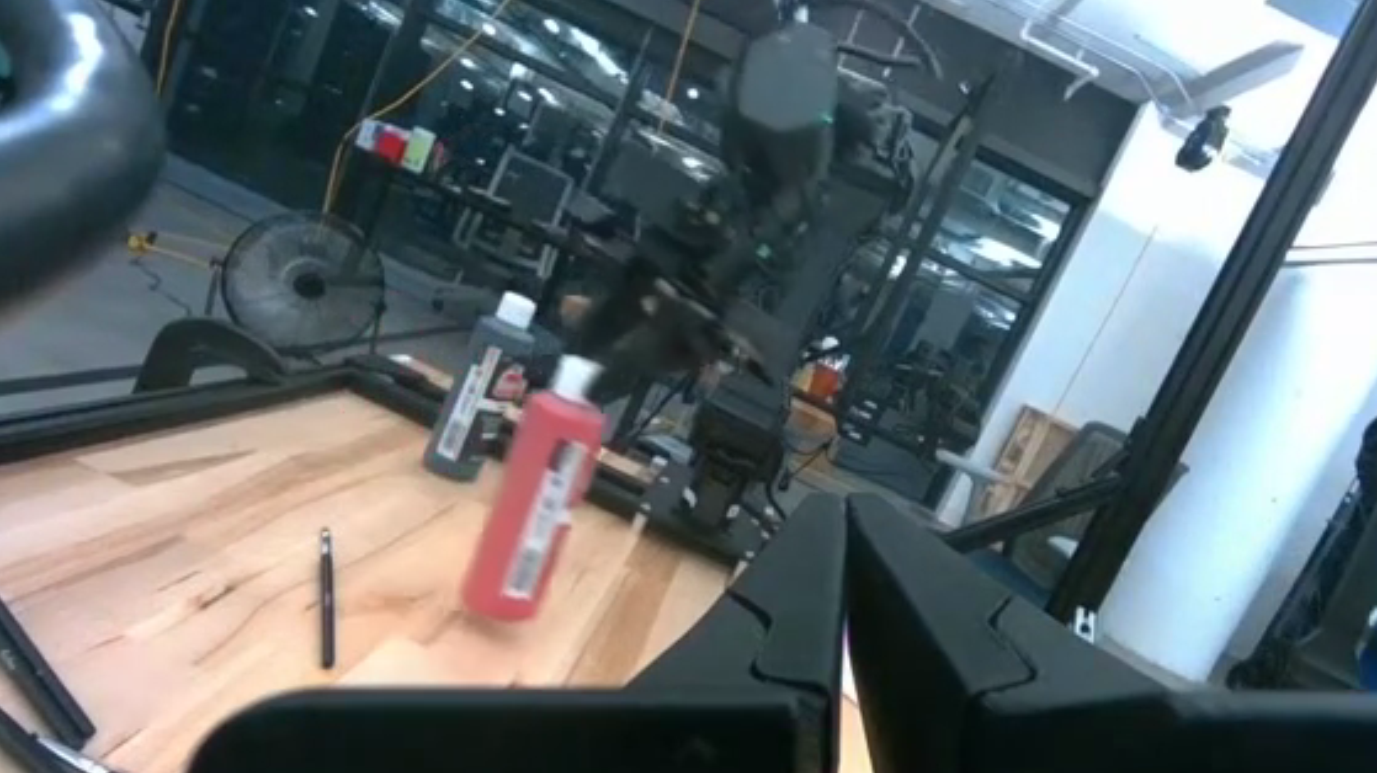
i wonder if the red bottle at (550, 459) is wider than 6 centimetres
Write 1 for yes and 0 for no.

0

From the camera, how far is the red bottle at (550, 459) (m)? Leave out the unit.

0.462

